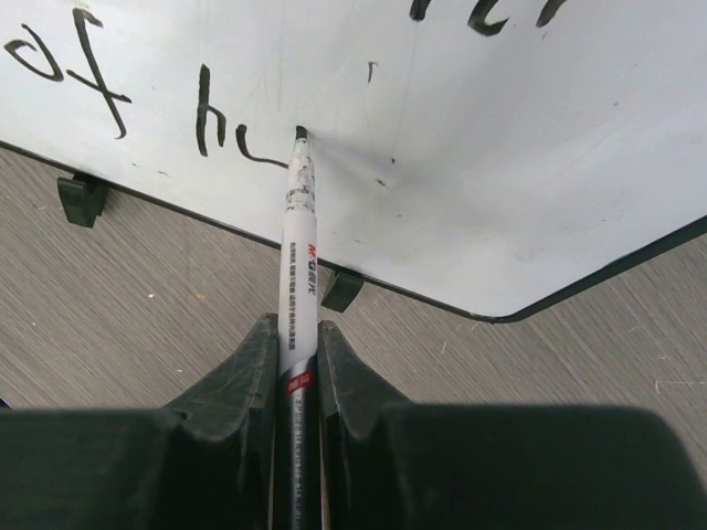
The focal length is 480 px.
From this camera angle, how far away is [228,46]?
133 mm

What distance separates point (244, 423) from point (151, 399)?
0.254m

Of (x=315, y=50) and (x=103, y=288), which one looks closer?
(x=315, y=50)

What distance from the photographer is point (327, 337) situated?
0.402ft

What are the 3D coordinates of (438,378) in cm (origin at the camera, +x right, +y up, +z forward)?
(4.9, -6.7, 28.7)

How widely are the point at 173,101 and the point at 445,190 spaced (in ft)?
0.320

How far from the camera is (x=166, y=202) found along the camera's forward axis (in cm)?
22.8

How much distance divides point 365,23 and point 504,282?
0.417ft

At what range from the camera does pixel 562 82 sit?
0.118 meters

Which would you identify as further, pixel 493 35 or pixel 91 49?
pixel 91 49

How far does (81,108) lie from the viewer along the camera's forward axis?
17.8 centimetres

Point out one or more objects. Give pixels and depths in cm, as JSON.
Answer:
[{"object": "marker", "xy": [301, 243], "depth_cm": 13.0}]

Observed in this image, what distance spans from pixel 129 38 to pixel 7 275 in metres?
0.201

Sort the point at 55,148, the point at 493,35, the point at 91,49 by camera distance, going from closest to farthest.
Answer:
the point at 493,35 → the point at 91,49 → the point at 55,148

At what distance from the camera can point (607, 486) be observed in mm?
32

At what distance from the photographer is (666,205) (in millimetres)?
145

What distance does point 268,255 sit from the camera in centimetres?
26.5

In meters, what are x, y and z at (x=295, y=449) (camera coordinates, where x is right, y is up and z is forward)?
(-0.013, -0.040, 0.103)
